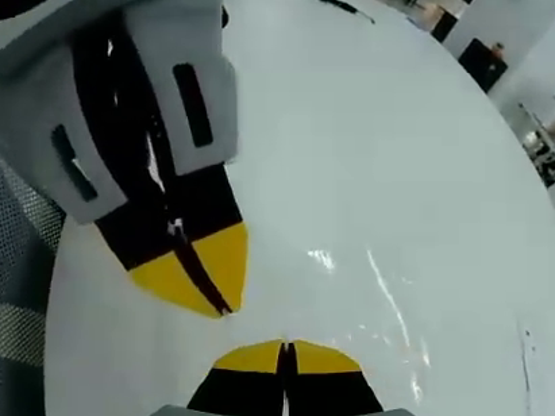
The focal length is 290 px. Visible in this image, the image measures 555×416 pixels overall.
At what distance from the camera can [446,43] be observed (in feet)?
6.96

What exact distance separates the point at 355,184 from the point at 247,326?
0.20 meters

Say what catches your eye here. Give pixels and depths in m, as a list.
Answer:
- bag (385, 301): 0.255 m

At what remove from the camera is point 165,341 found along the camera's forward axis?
0.18 meters

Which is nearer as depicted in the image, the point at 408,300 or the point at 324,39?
the point at 408,300

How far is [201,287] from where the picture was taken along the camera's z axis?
0.12m

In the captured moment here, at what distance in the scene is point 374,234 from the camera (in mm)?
296

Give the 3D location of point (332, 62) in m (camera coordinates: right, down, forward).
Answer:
(0.104, -0.278, 0.486)

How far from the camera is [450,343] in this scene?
25.0 cm

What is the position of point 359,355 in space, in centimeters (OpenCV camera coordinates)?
(7.1, 13.1, 21.9)

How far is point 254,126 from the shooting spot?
32.3 cm

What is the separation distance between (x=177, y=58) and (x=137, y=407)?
8.34 inches

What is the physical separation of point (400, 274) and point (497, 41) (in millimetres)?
2652

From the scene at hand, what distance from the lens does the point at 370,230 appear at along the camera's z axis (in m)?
0.30

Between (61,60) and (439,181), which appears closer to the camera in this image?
(61,60)

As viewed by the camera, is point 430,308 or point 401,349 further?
point 430,308

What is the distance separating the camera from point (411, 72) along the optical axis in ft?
2.08

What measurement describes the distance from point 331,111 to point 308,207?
18.1cm
